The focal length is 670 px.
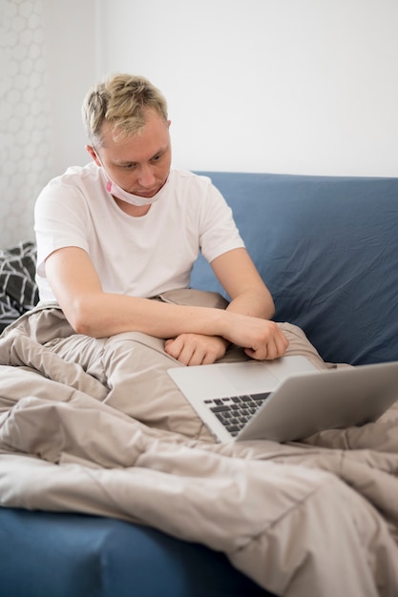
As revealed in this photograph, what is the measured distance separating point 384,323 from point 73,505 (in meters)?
0.90

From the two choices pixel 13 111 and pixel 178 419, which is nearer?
pixel 178 419

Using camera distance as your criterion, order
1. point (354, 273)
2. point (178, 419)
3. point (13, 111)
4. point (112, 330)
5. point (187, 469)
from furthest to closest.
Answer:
1. point (13, 111)
2. point (354, 273)
3. point (112, 330)
4. point (178, 419)
5. point (187, 469)

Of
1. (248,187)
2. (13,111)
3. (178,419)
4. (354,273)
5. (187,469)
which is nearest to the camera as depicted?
(187,469)

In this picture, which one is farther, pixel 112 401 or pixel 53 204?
pixel 53 204

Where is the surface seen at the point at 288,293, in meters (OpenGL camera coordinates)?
(0.24, 0.01, -1.77)

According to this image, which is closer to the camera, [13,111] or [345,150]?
[345,150]

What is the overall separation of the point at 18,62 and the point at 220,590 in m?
2.24

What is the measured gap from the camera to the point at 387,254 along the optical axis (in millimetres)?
1583

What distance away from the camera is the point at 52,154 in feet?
9.10

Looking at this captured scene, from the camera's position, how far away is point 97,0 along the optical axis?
2.75 metres

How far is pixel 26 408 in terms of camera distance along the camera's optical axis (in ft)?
3.38

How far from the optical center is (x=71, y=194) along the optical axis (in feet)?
5.00

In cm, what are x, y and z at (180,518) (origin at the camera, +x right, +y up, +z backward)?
(-2, -27, -83)

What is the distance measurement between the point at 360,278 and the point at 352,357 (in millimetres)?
191

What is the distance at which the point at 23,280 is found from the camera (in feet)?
6.87

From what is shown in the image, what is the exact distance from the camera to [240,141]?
2.25 meters

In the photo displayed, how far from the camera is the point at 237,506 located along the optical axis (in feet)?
2.68

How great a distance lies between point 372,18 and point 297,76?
0.29m

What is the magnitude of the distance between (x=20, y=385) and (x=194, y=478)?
427mm

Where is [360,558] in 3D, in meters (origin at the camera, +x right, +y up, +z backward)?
(0.19, -0.31, -0.80)

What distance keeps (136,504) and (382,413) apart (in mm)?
495

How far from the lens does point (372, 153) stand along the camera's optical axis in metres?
1.85
